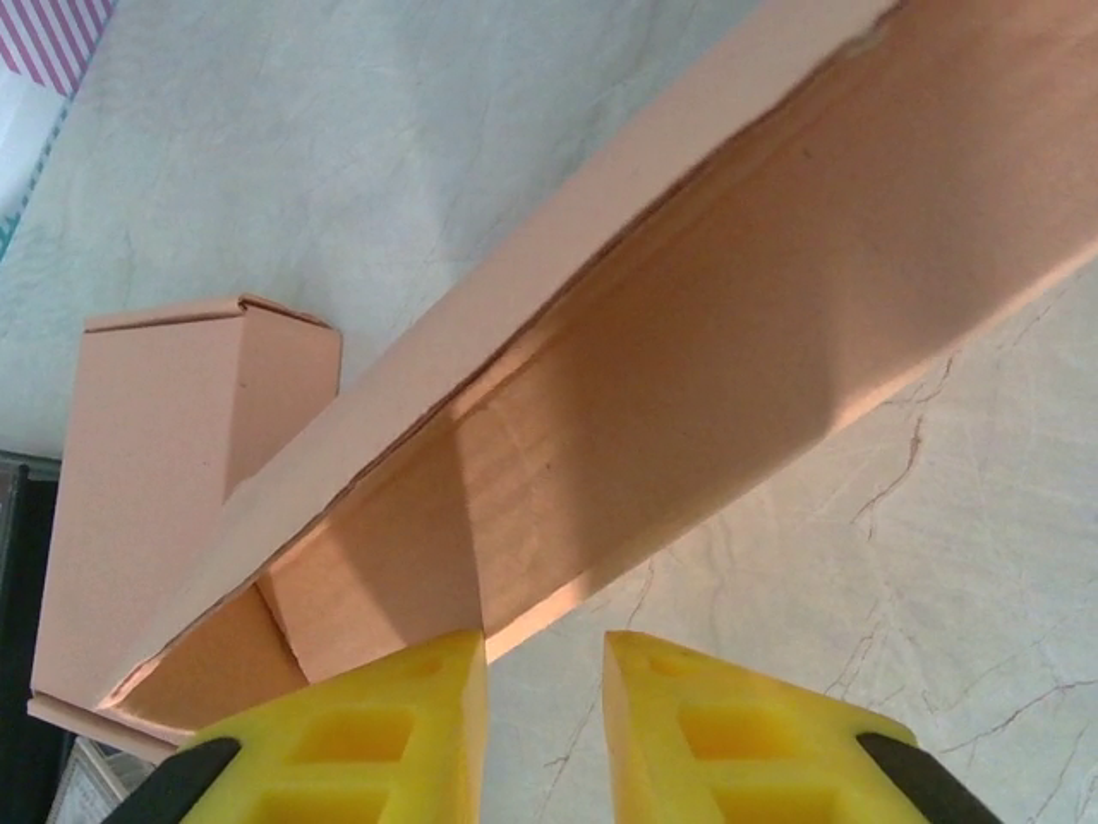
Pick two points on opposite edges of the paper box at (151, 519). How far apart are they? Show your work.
True span ≈ 16.3 cm
Edge pixels: (73, 728), (234, 298)
Apparent span = √((234 - 73)² + (728 - 298)²) = 459 px
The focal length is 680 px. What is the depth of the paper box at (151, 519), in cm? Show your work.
Depth = focal length × true span / apparent span = 680 × 16.3 / 459 = 24.1 cm
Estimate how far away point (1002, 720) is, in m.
0.143
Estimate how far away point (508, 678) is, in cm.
20.3
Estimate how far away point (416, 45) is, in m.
0.257
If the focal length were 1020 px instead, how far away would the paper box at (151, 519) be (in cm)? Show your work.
Depth = focal length × true span / apparent span = 1020 × 16.3 / 459 = 36.2 cm
